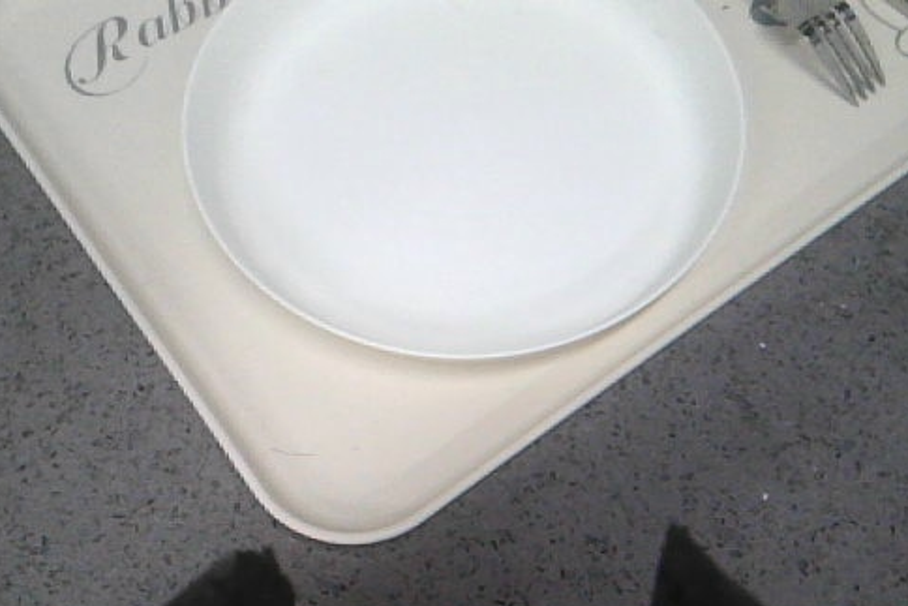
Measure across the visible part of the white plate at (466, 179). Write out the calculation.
Physical span ≈ 17.7 cm
Opposite edges: (190, 179), (736, 179)
Span in the image = 736 − 190 = 546 px
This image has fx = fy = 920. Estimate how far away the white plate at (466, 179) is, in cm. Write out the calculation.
Depth = focal length × physical span ÷ span in the image = 920 × 17.7 ÷ 546 = 29.8 cm
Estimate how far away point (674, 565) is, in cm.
11.2
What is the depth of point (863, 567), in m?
0.27
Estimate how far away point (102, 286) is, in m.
0.30
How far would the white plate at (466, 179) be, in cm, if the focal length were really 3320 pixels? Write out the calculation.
Depth = focal length × physical span ÷ span in the image = 3320 × 17.7 ÷ 546 = 107.6 cm
